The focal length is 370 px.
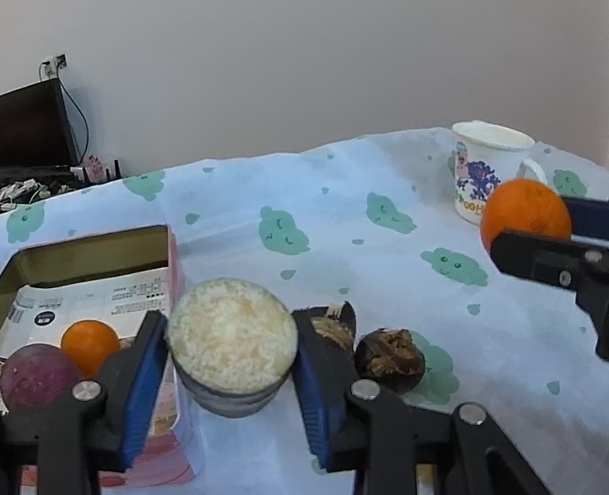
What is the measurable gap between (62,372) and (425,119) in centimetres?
135.9

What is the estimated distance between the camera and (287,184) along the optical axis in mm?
383

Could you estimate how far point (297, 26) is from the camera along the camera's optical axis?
1.154 metres

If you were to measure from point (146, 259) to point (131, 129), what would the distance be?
1410 millimetres

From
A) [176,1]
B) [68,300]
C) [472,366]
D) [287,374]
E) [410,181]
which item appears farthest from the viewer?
[176,1]

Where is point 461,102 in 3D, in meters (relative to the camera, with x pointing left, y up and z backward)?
(-0.606, 0.516, -1.203)

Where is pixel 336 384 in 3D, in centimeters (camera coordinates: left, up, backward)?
(-0.9, -3.4, -8.7)

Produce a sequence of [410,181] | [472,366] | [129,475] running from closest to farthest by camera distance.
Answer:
[129,475], [472,366], [410,181]

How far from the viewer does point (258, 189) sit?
0.371 metres

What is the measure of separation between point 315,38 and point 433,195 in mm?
1012

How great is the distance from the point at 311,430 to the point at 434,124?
1.368m

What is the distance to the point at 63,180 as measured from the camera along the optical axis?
4.624ft

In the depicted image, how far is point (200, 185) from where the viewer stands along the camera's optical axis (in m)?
0.354

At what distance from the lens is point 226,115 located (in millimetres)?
1359

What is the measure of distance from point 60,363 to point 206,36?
1.387 metres

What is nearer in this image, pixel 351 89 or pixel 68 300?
pixel 68 300

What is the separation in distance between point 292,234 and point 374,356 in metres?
0.190

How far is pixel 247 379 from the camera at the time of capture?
91mm

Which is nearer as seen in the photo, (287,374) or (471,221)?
(287,374)

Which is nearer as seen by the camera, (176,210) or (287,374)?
(287,374)

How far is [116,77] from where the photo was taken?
1.328m

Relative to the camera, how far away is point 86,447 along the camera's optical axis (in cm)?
5.5

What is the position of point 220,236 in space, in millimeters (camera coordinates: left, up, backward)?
(80, 10, -344)
